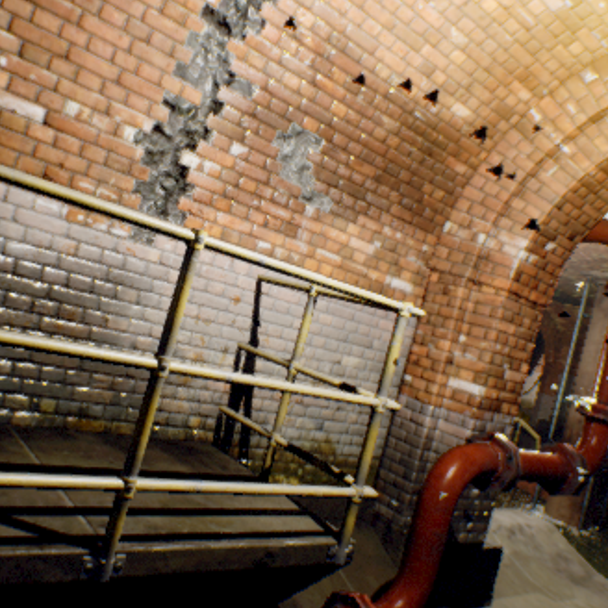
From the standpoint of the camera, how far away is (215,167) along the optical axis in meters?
3.79

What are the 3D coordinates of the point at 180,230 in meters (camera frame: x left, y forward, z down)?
(0.47, 2.17, -0.28)

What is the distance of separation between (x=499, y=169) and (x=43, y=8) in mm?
2724

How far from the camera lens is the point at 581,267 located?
15.2 m

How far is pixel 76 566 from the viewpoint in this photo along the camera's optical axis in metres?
2.16

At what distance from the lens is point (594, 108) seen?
4.69 metres

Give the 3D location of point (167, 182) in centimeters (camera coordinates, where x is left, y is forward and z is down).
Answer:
(86, 359, -76)

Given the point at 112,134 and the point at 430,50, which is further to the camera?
the point at 430,50

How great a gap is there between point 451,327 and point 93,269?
3081mm

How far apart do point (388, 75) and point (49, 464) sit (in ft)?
11.0

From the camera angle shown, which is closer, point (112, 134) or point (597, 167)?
point (112, 134)

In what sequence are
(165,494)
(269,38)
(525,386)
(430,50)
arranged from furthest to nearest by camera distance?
(525,386), (430,50), (269,38), (165,494)

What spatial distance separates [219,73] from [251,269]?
4.41ft

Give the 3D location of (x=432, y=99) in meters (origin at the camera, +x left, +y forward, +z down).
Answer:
(-0.26, 1.26, -0.43)

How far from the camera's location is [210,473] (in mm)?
3537

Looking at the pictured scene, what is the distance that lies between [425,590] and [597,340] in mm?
13007

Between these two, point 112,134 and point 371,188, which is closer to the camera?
point 112,134

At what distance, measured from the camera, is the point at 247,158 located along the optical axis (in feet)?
12.9

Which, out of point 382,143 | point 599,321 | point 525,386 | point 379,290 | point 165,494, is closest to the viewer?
point 165,494

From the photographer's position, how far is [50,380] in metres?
3.36

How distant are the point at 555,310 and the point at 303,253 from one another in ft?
55.4

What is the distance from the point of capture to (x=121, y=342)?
3613 millimetres

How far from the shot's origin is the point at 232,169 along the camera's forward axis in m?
3.87
